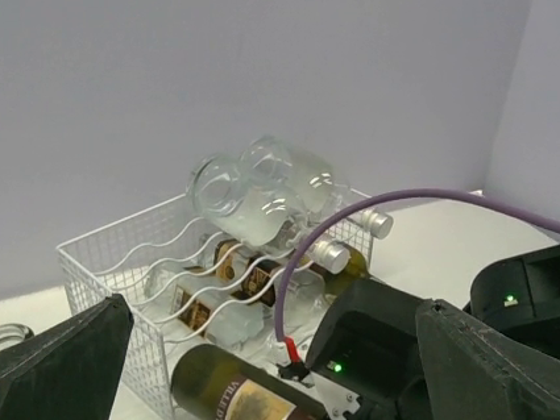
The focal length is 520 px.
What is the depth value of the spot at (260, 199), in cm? ~68.5 centimeters
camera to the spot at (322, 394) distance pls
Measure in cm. ~40.1 centimeters
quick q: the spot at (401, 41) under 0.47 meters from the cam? no
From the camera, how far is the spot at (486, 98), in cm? ~96.3 centimeters
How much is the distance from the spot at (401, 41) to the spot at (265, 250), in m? ~0.413 meters
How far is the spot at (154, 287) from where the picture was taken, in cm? ~69.8 centimeters
